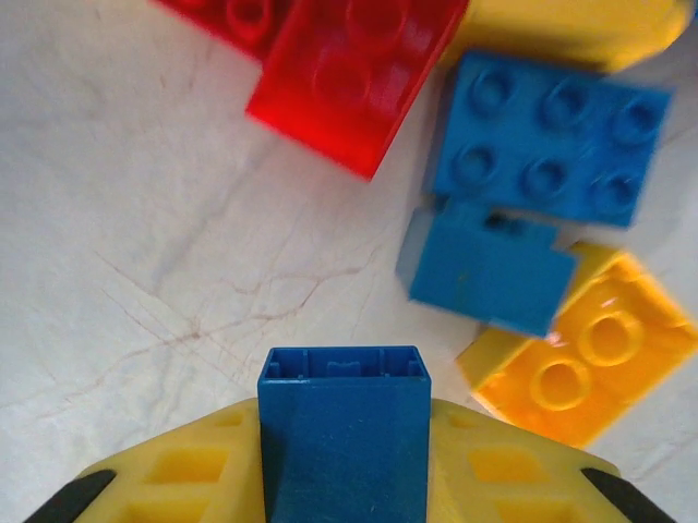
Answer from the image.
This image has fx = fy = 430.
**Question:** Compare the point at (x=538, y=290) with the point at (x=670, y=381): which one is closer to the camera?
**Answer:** point at (x=538, y=290)

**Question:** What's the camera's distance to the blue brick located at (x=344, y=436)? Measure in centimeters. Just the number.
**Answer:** 7.6

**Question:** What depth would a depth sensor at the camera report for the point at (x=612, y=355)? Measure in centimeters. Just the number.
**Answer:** 10.2

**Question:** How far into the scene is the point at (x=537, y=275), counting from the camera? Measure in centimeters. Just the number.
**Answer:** 8.9

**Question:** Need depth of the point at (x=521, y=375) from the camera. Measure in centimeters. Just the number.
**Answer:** 10.5

